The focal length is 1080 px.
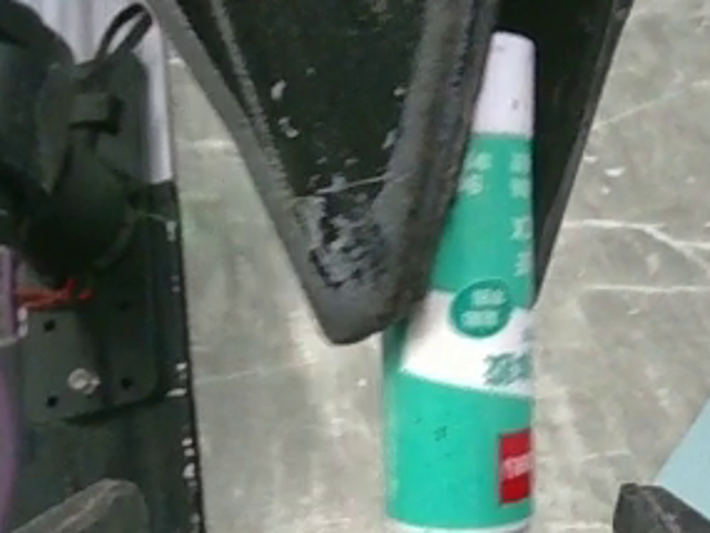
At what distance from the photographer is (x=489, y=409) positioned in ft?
0.424

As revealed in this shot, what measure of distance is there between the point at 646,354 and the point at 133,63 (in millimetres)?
318

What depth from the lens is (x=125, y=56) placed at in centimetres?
59.5

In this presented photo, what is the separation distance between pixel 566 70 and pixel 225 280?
15.79 inches

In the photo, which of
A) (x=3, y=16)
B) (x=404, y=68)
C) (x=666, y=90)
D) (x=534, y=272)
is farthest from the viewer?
(x=666, y=90)

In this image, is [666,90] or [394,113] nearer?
[394,113]

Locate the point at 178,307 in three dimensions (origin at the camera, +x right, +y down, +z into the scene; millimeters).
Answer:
(-85, 21, 530)

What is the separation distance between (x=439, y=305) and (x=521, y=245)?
0.042ft

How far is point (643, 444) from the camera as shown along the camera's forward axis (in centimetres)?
42.9

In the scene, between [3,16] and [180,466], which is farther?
[180,466]

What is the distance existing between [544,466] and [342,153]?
33.5cm

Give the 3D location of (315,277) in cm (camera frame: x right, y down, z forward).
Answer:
(-0.5, 0.2, 13.1)

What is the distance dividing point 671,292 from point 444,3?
1.177 ft

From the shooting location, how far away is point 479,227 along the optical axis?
0.423ft

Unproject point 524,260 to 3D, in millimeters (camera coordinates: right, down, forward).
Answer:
(21, -1, 133)

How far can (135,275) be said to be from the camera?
0.536 m

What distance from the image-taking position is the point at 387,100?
123mm

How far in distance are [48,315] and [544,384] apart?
0.250m

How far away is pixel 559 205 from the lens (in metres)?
0.145

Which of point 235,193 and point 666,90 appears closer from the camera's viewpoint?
point 666,90

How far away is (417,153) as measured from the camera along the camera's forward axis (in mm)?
121

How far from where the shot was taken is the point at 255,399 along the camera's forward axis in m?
0.498

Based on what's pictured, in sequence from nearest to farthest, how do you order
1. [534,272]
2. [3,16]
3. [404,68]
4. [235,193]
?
[404,68] → [534,272] → [3,16] → [235,193]
